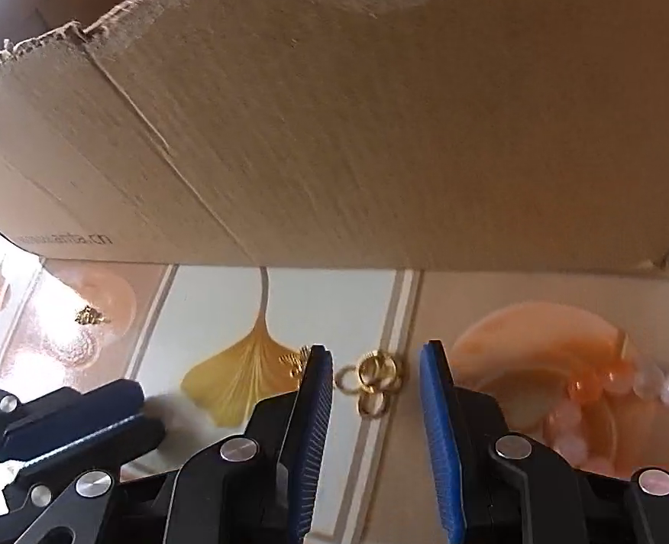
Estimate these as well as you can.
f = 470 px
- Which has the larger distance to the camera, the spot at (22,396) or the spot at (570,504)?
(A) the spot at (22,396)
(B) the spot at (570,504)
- (A) the spot at (22,396)
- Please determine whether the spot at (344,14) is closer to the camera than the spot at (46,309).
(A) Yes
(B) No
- (A) Yes
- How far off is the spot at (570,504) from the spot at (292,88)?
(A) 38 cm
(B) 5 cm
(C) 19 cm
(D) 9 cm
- (D) 9 cm
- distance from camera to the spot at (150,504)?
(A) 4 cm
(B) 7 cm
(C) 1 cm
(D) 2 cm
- (B) 7 cm
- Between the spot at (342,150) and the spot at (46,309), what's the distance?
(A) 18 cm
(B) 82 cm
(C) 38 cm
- (A) 18 cm
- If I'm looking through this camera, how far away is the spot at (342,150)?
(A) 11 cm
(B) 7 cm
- (A) 11 cm
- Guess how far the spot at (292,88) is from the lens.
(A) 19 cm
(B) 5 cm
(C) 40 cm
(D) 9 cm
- (D) 9 cm
